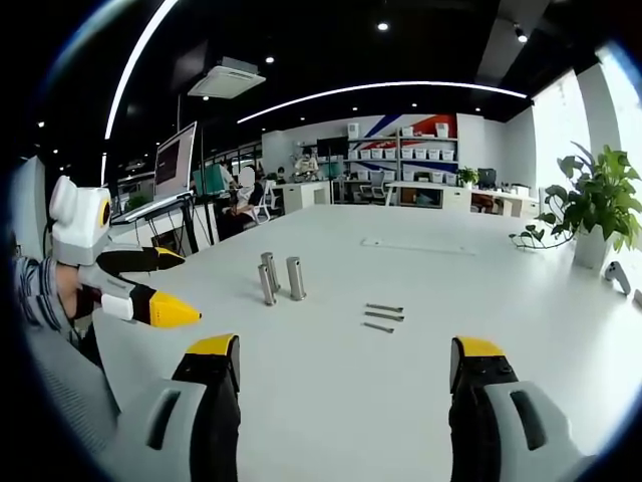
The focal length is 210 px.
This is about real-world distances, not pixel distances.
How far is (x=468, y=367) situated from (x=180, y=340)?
31.5 centimetres

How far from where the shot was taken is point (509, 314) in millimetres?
218

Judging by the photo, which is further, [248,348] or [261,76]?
[261,76]

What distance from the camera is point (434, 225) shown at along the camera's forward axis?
681mm

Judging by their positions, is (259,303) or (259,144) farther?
(259,144)

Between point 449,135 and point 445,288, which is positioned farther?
point 449,135

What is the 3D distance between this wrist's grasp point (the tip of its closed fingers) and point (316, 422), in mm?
86

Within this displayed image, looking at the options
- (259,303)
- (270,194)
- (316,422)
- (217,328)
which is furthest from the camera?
(270,194)

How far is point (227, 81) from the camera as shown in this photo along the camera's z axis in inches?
87.25

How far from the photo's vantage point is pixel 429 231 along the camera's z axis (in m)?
0.619

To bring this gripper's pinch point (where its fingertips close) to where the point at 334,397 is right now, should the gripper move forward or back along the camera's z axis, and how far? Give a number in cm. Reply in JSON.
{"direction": "forward", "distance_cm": 3.1}

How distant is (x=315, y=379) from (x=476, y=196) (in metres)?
4.083

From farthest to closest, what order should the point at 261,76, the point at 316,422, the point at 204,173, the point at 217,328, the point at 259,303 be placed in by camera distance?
the point at 261,76
the point at 204,173
the point at 259,303
the point at 217,328
the point at 316,422

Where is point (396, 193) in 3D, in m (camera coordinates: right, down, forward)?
(1.457, -1.230, 4.700)

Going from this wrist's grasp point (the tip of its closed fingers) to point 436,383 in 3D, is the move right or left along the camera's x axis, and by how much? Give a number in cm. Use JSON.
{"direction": "right", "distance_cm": 9.4}

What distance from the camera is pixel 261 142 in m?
5.580

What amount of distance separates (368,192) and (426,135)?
212.7 cm

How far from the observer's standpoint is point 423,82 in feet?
9.096

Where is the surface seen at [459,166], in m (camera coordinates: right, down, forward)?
(3.036, -1.930, 4.227)

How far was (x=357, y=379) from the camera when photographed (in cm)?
17.5

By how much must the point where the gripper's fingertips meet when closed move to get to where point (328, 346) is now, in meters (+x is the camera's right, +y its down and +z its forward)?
(-0.010, 0.052, 0.095)

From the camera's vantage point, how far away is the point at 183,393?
6.5 cm

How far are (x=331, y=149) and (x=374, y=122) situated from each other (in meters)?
2.089

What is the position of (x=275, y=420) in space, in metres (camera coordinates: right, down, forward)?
(-0.050, 0.148, 0.131)

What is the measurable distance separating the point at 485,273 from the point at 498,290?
6.6 cm

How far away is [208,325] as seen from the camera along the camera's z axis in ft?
0.816

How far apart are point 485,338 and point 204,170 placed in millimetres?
2025
